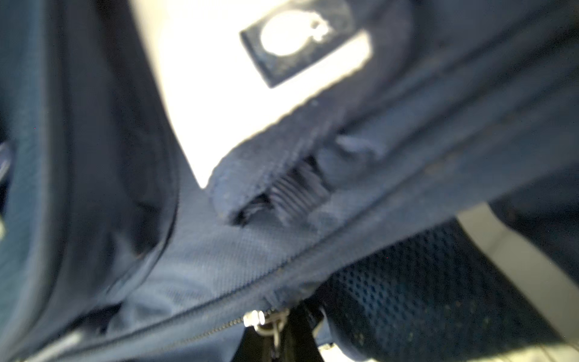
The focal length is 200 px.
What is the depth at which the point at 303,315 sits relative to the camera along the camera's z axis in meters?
0.070

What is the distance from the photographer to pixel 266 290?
95mm

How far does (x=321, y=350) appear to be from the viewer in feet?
0.425

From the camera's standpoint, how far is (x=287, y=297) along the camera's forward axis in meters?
0.082
